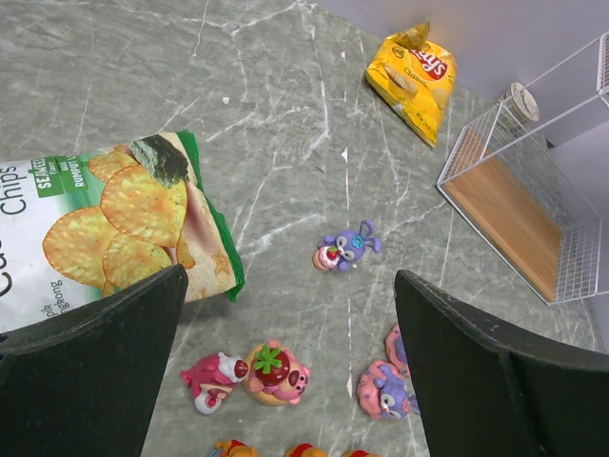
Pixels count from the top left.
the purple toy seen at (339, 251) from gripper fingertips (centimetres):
27.3
